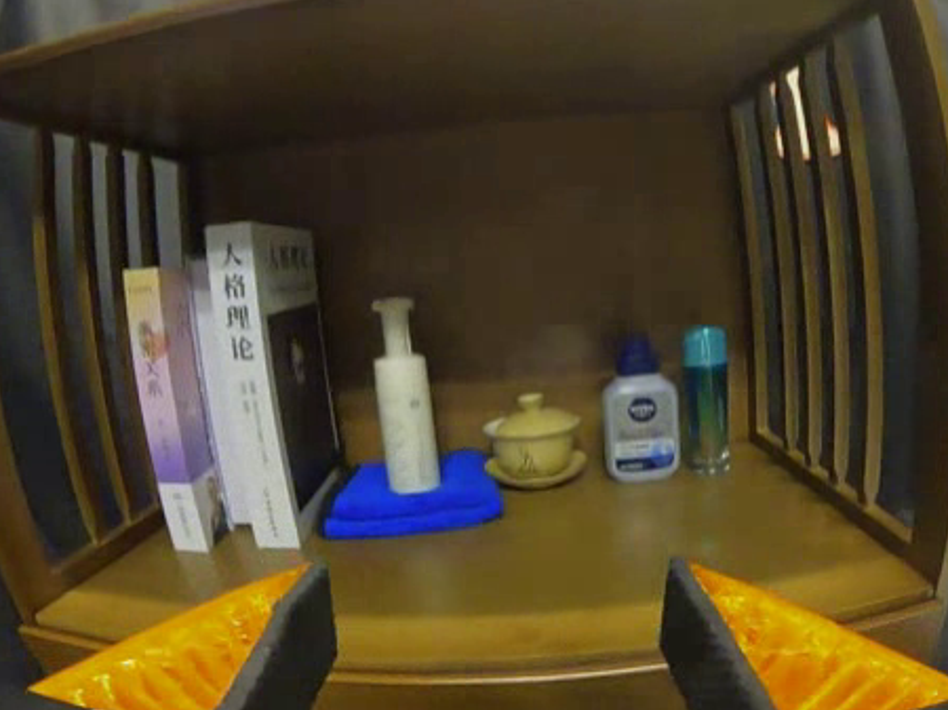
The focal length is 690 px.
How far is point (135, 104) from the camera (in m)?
0.415
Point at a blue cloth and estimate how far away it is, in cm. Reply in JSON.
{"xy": [373, 513], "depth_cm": 47.3}
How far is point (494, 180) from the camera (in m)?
0.638
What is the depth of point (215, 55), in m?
0.355
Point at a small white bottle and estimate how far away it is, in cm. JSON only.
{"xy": [635, 397], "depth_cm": 54.2}
